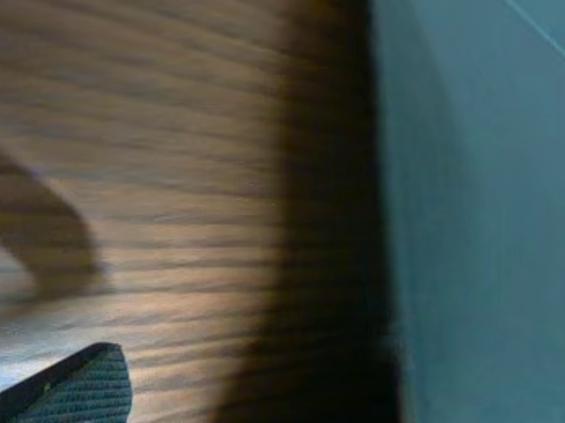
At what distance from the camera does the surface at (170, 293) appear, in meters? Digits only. 0.129
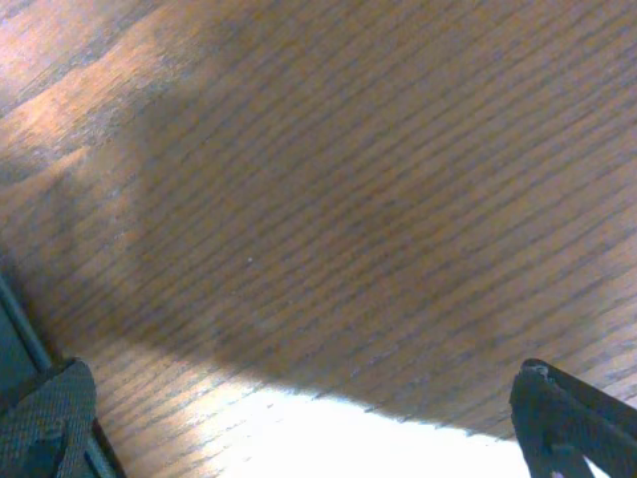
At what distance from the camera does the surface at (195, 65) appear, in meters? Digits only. 0.115
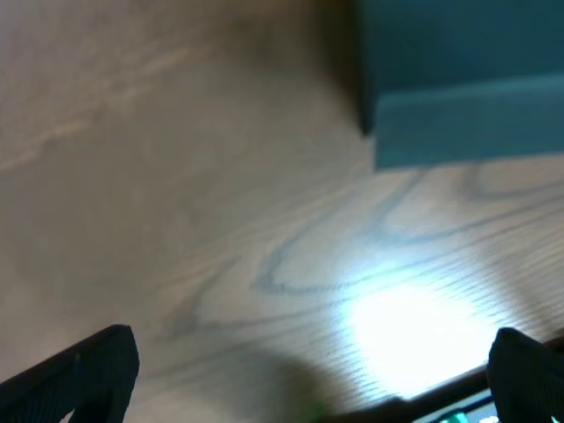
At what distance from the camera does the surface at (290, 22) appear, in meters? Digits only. 0.343
